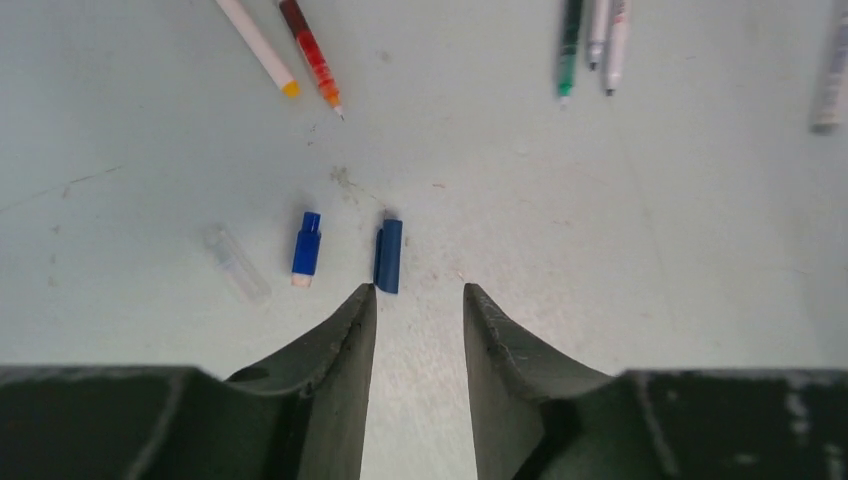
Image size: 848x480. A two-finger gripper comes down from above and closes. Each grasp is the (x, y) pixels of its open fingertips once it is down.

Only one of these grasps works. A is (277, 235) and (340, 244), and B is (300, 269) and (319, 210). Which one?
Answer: A

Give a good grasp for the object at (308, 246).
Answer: [[277, 242], [339, 255]]

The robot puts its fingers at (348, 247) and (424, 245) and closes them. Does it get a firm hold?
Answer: Yes

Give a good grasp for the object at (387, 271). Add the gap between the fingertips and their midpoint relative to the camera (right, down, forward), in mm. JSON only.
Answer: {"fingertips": [[382, 181], [397, 326]], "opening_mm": 85, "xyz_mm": [-21, 8, 247]}

